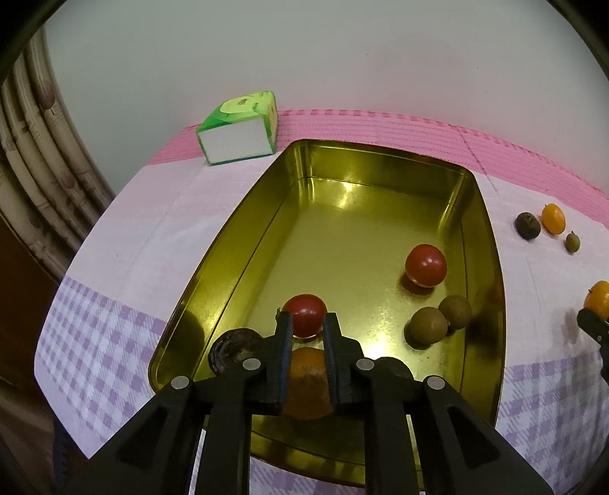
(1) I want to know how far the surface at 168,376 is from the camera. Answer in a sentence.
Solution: The camera sees the surface at 168,376 at a depth of 107 mm.
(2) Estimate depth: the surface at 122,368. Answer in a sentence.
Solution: The range from the camera to the surface at 122,368 is 136 mm.
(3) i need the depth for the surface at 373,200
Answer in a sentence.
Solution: The range from the camera to the surface at 373,200 is 215 mm.
